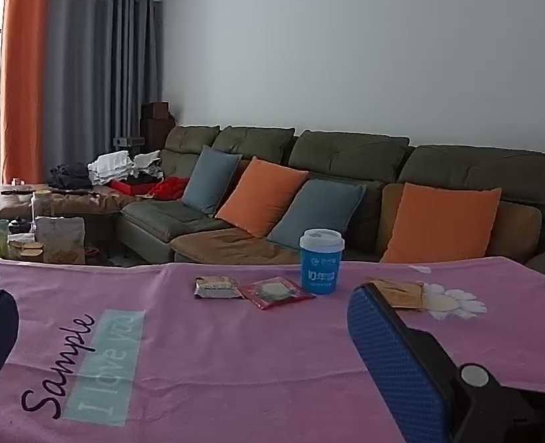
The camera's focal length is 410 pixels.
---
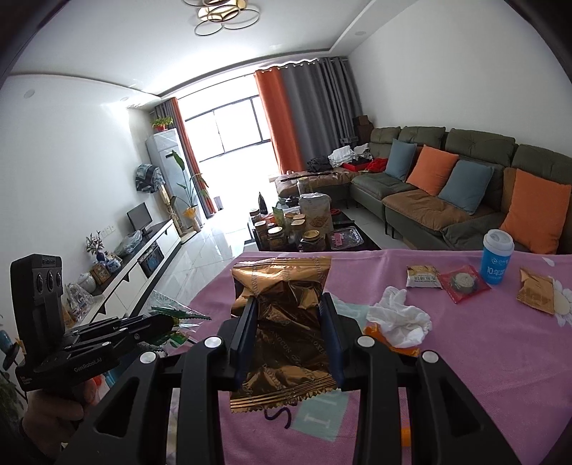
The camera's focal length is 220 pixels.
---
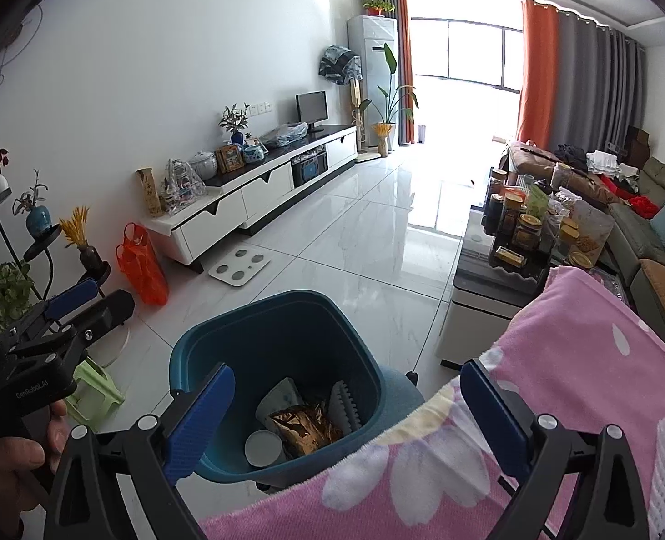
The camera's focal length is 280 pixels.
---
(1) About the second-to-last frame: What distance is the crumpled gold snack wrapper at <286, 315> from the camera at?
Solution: 10.9 centimeters
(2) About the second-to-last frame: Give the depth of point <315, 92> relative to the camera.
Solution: 293.5 centimeters
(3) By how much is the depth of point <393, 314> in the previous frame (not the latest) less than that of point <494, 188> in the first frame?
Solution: 111.5 centimeters
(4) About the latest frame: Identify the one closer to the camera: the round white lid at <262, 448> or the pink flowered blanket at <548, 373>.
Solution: The pink flowered blanket
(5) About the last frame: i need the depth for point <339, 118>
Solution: 279.6 centimeters
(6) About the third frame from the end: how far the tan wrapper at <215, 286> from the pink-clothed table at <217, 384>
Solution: 19.1 centimeters
